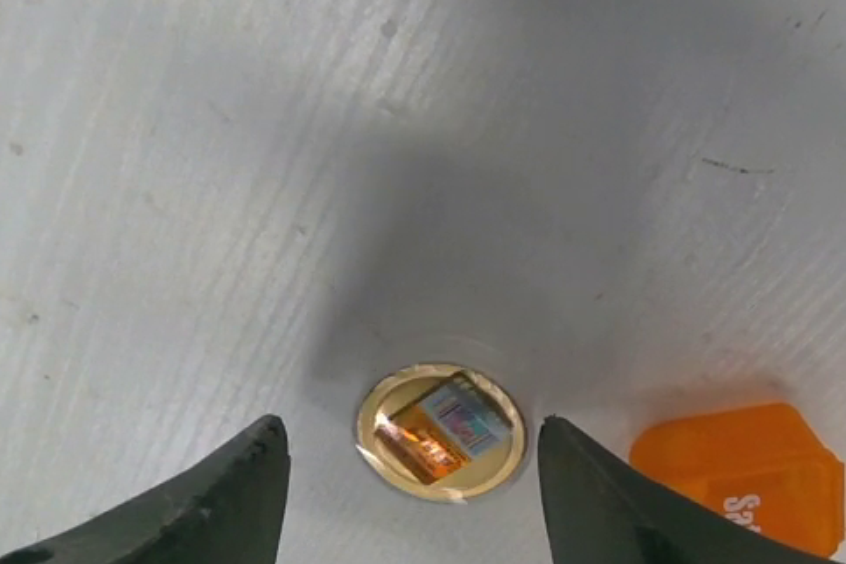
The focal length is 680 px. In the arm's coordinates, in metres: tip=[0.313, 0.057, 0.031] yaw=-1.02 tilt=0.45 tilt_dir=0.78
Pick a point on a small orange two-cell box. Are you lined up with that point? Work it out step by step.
Small orange two-cell box: pixel (752, 465)
Spot straight below the gripper: (414, 428)
Offset right in the picture ≈ 0.068 m
Offset up in the picture ≈ 0.003 m
Picture right, in the arm's axes = (cos(yaw), sin(yaw)) = (cos(-1.02), sin(-1.02)) = (0.523, -0.852)
Picture up, in the arm's axes = (-sin(yaw), cos(yaw)) = (0.852, 0.523)
Move = offset right · picture right + offset up · picture up = 0.068 · (0.523, -0.852) + 0.003 · (0.852, 0.523) = (0.038, -0.056) m
New position = tip + move = (0.313, 0.057) + (0.038, -0.056) = (0.351, 0.001) m
Length of the move = √(0.038² + (-0.056)²) = 0.068 m
Lined up (within 0.02 m)? 0.068 ≥ 0.02, so no
